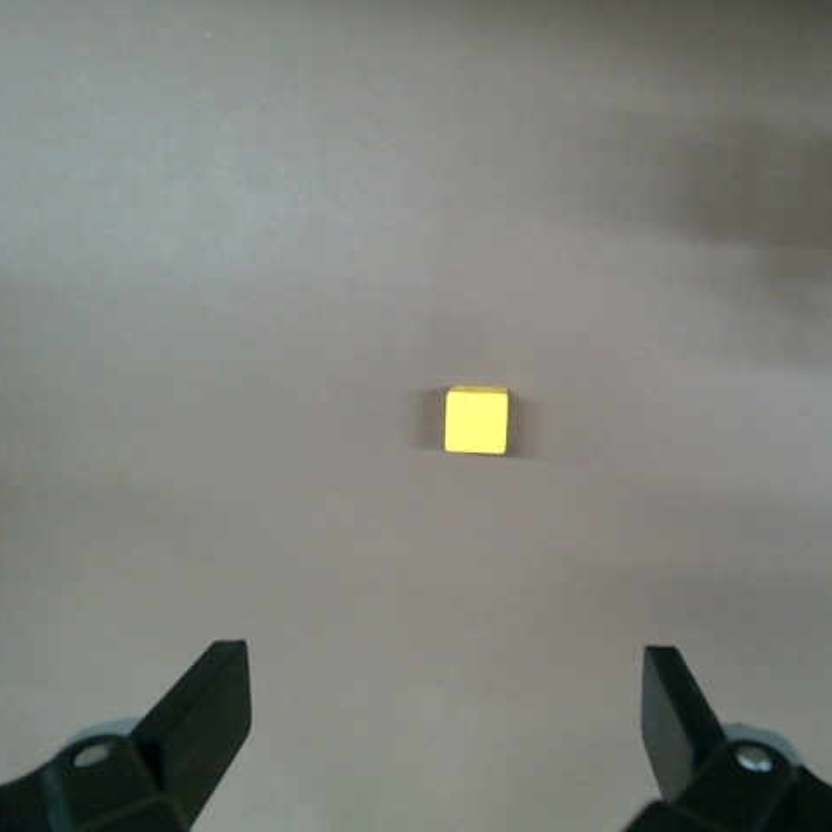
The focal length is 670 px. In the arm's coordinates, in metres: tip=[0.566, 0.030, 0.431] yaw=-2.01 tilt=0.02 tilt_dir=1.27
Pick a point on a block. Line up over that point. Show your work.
Block: at (475, 422)
Going straight down, the gripper lands at: (489, 436)
Gap right in the picture ≈ -0.011 m
Gap up in the picture ≈ 0.011 m
Picture right, in the arm's axes = (cos(yaw), sin(yaw)) = (cos(-2.01), sin(-2.01)) = (-0.425, -0.905)
Picture up, in the arm's axes = (-sin(yaw), cos(yaw)) = (0.905, -0.425)
Move = gap right × picture right + gap up × picture up = -0.011 × (-0.425, -0.905) + 0.011 × (0.905, -0.425) = (0.015, 0.005) m
Goal = tip + move = (0.566, 0.030) + (0.015, 0.005) = (0.581, 0.035) m
Distance to move = √(0.015² + 0.005²) = 0.016 m
Lined up to begin with (within 0.02 m)? 0.016 < 0.02, so yes
